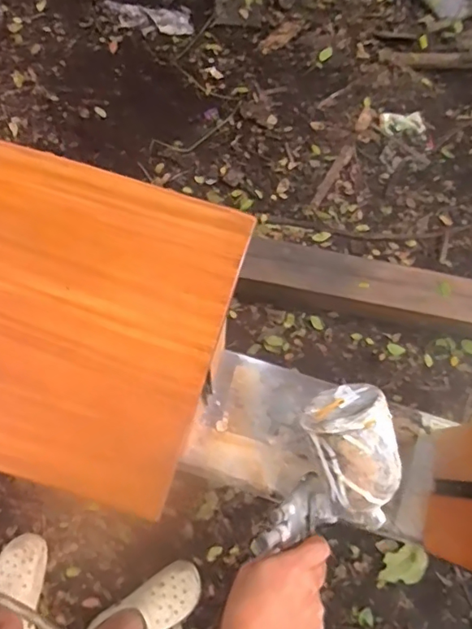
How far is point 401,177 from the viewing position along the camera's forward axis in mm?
1391

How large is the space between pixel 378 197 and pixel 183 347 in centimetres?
103.8

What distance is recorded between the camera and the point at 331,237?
1.343 m

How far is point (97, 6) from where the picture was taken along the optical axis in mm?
1452

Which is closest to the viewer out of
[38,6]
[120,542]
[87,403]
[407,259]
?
[87,403]

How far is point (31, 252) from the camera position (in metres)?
0.551

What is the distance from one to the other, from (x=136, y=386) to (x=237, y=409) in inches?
14.77

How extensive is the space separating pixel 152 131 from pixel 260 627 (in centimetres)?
130.0

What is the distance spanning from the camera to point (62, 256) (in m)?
0.552

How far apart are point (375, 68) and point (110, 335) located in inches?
51.22

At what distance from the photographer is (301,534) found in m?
0.491

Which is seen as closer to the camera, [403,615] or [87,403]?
[87,403]

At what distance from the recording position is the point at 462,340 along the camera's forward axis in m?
1.252

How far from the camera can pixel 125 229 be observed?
55.9 centimetres

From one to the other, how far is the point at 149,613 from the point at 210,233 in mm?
887

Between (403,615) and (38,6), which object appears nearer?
(403,615)

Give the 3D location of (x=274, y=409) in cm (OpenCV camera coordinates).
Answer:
(6.6, 16.1, 86.0)

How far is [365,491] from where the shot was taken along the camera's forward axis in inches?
17.92

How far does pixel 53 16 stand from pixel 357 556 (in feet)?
5.509

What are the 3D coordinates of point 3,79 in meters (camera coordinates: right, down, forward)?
(-0.657, -0.665, 1.439)

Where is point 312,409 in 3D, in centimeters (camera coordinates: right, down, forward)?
(7.2, 9.0, 48.0)

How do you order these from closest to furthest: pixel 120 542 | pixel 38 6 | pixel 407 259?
1. pixel 120 542
2. pixel 407 259
3. pixel 38 6
